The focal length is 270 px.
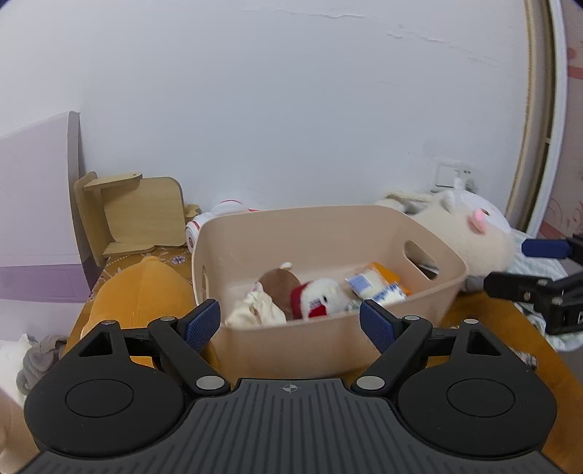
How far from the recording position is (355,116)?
0.49 meters

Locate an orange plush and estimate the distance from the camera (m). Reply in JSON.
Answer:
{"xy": [142, 291], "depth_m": 0.230}

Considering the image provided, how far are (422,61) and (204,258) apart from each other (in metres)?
0.58

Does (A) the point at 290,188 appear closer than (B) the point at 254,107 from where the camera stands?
No

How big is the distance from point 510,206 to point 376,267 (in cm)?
70.6

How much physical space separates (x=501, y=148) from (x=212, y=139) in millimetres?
784

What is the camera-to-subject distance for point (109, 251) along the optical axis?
0.46m

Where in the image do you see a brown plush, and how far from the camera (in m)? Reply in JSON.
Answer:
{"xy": [278, 284], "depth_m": 0.316}

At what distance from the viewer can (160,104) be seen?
40.9 cm

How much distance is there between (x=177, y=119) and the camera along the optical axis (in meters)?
0.43

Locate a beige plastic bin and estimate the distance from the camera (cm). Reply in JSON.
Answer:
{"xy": [310, 343], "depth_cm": 21.6}

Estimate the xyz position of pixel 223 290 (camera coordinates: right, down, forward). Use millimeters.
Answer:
(-98, 73, 378)

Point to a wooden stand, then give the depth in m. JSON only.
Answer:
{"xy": [138, 215], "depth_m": 0.448}

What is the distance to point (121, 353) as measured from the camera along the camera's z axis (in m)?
0.07

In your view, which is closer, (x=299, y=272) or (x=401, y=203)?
(x=299, y=272)

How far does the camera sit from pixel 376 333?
0.378 ft

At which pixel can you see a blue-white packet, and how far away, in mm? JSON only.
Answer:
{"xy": [379, 287], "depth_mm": 333}

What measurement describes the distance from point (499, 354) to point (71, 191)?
0.58m

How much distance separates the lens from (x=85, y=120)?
0.38 m

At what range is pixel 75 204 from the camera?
38.3 centimetres

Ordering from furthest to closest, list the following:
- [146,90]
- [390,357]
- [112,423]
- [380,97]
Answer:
[380,97] → [146,90] → [390,357] → [112,423]

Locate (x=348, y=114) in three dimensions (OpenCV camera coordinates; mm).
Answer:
(112, -246, 489)
